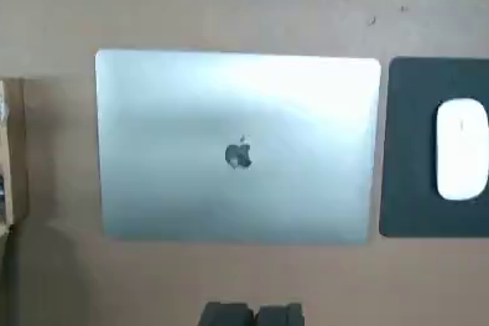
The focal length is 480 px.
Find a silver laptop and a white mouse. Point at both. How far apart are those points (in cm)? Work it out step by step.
Silver laptop: pixel (225, 146), depth ≈ 53.4 cm
White mouse: pixel (462, 119), depth ≈ 52.0 cm
Gap across the image ≈ 26.0 cm
Depth gap = 53.4 - 52.0 = 1.4 cm
Distance = √(gap across the image² + depth gap²) = √(26.0² + 1.4²) = 26.0 cm
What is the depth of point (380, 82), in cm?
52.8
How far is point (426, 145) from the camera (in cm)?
54.5
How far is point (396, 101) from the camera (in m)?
0.533
